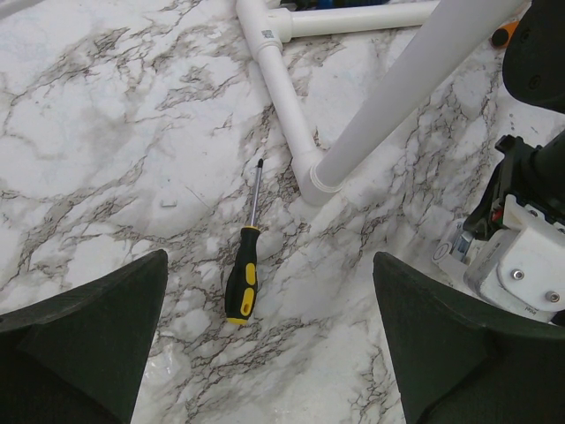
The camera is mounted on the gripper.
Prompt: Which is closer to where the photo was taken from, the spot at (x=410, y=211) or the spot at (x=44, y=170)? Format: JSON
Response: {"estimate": "spot at (x=44, y=170)"}

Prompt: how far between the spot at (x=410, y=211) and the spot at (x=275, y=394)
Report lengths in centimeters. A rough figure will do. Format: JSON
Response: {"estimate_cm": 22}

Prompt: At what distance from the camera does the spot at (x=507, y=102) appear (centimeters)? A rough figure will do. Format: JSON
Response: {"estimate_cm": 44}

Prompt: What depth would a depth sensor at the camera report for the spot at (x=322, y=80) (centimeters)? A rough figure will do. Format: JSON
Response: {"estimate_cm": 39}

